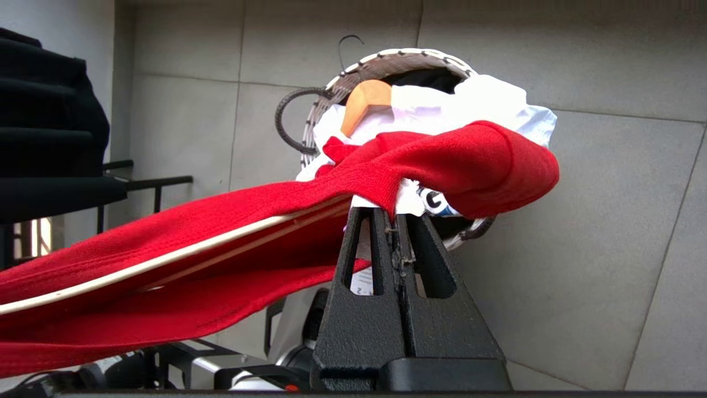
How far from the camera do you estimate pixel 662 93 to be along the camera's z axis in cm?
71.0

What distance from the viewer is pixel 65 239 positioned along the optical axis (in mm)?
1412

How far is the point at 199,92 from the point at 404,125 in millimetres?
1012

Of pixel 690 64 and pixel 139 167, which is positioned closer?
pixel 690 64

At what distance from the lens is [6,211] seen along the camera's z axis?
553 millimetres

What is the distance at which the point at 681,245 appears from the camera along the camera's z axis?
0.72 meters

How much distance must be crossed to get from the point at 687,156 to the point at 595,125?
17.2 cm

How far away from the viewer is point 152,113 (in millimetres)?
1459

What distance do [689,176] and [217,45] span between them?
53.85 inches

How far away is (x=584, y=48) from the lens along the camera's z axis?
2.503 ft

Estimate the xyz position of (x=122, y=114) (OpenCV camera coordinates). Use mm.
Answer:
(-981, -358, 1488)

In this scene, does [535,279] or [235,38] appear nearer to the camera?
[535,279]

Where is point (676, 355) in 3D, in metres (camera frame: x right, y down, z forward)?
(0.665, 0.325, 0.733)

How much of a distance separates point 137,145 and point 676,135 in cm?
179.0

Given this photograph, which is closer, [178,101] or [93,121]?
[93,121]

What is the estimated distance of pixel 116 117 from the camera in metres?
1.47

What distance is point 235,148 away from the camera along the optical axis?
1259mm
